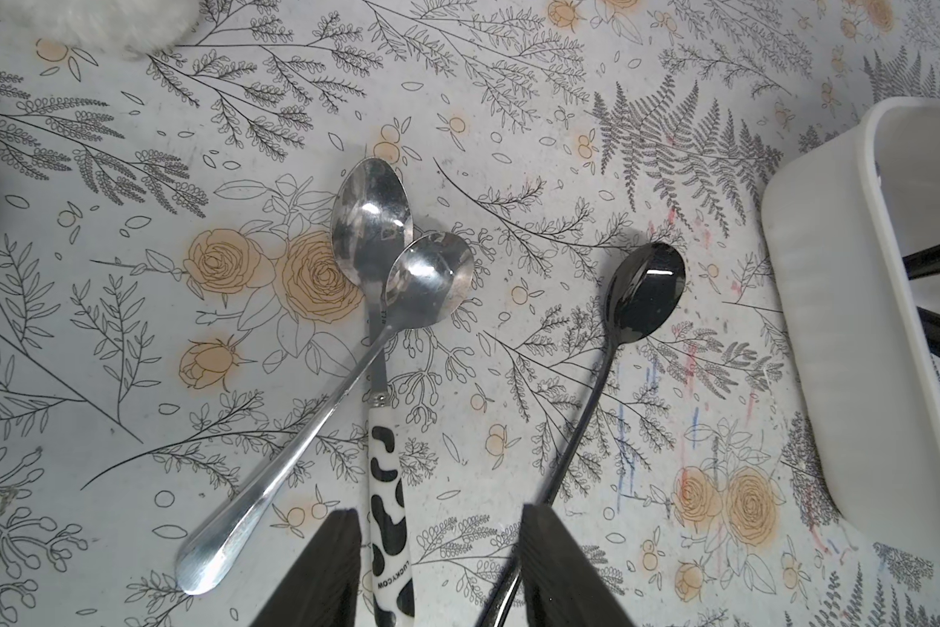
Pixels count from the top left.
sideways + vertical offset from gripper axis to the silver spoon @ 429,279
(Unit: millimetres)
2 mm left; 16 mm up

Estimate the camera's range to the silver spoon @ 429,279. (Unit: millimetres)
Approx. 170 mm

Forward distance along the gripper's pointing direction, fingertips to the white storage box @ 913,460 (millimetres)?
Approx. 81 mm

